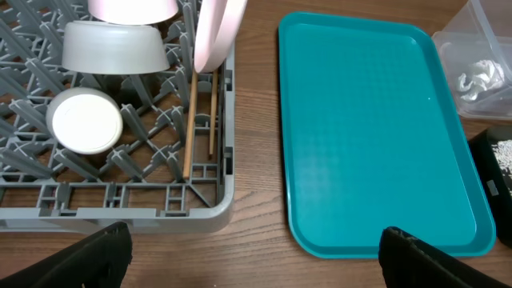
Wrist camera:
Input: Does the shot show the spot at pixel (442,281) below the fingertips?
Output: Yes.
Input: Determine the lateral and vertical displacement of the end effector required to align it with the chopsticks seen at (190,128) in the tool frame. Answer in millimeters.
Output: It's 83 mm left and 54 mm down in the gripper's frame.
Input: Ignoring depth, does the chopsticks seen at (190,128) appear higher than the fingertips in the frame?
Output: Yes.
